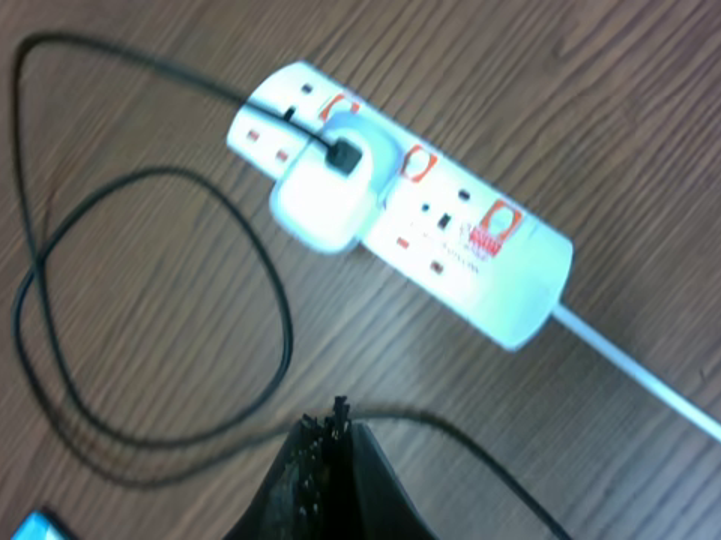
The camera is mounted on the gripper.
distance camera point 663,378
26.4 centimetres.
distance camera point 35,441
33.2 centimetres.
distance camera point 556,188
27.6 centimetres.
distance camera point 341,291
29.6 centimetres.
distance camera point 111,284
32.5 centimetres.
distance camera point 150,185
32.2 centimetres.
